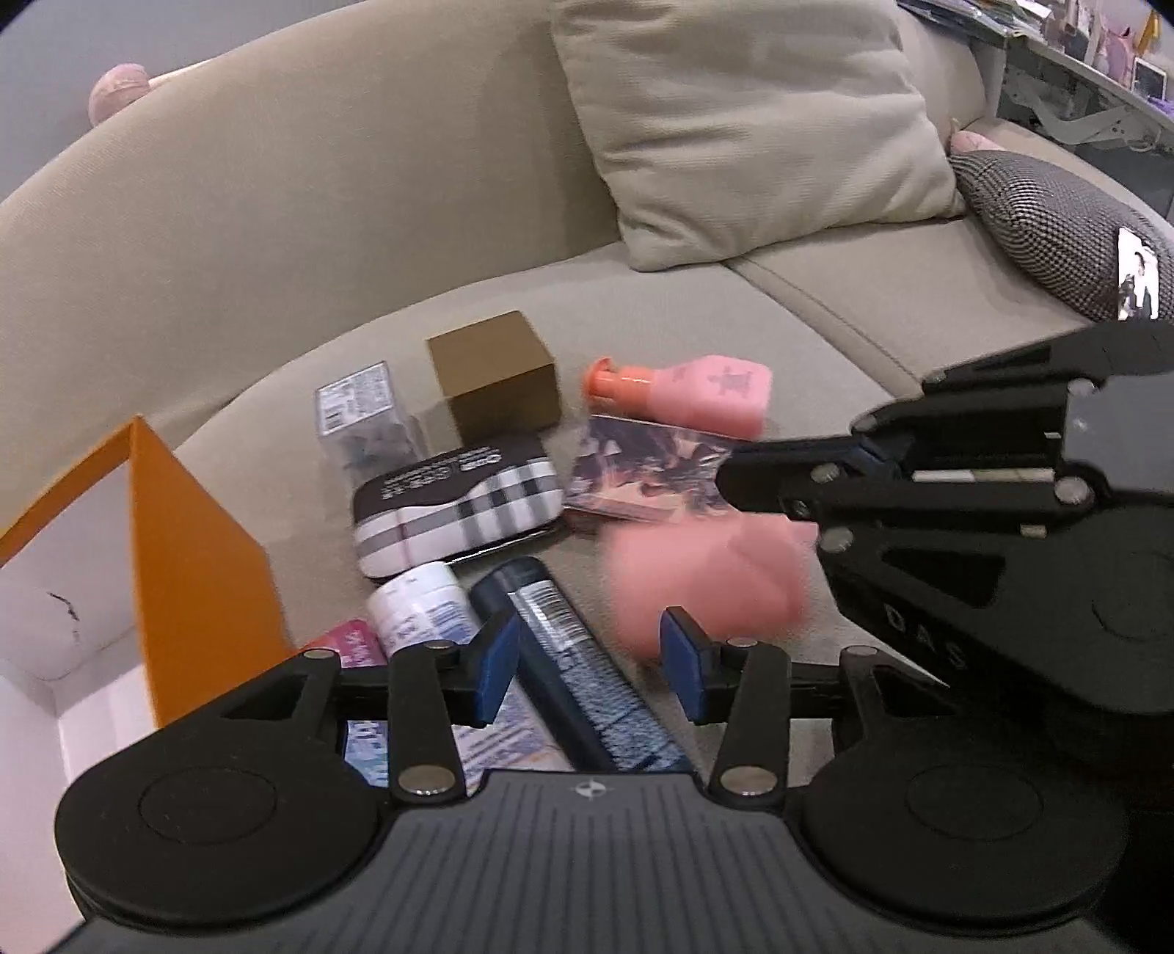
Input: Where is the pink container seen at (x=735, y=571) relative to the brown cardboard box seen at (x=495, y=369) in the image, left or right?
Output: right
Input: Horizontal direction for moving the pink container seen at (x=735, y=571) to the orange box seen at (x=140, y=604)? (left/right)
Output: left
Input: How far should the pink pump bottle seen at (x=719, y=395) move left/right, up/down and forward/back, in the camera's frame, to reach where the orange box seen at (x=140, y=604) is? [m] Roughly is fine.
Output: 0.19 meters left, 0.08 meters down, 0.13 meters back
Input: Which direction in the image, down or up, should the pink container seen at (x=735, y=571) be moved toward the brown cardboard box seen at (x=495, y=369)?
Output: up
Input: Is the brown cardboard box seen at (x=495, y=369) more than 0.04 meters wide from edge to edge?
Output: yes
